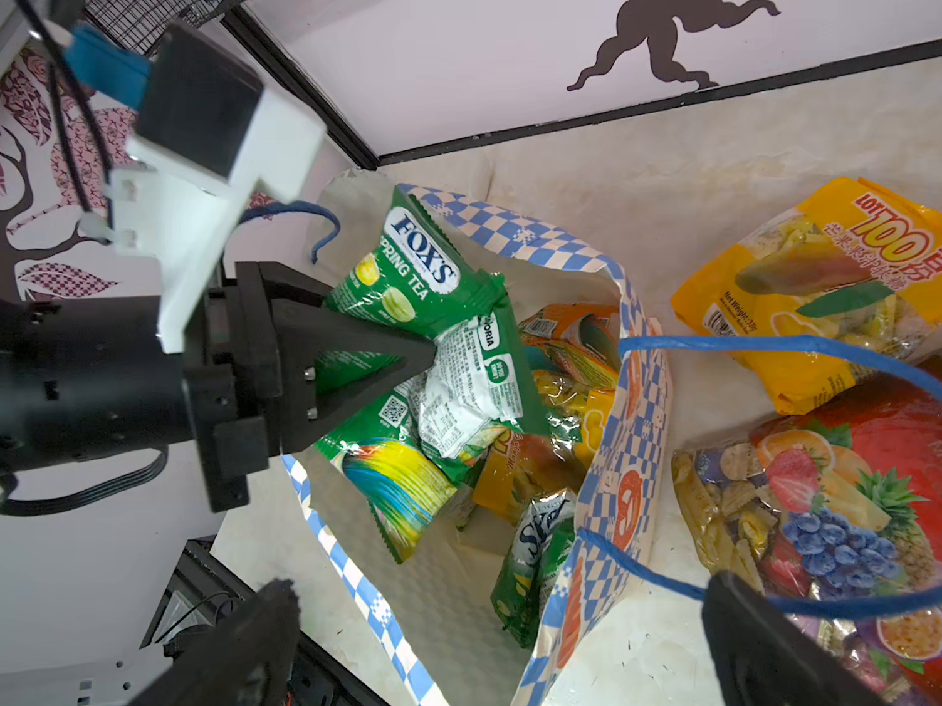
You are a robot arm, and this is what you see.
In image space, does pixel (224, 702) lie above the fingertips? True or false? False
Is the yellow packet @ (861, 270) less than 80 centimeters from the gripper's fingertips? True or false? True
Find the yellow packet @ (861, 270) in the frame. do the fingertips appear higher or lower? Lower
